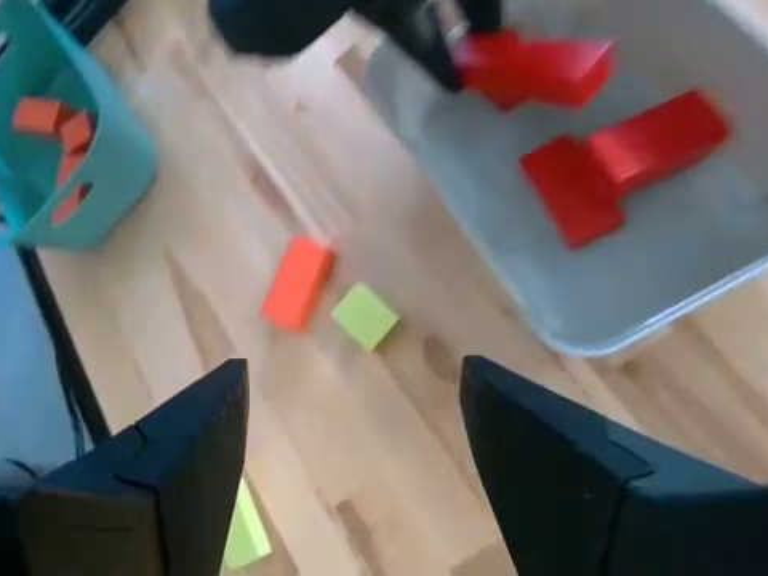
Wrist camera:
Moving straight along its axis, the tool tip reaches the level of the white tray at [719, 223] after 7 in.
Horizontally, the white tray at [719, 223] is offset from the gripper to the right.
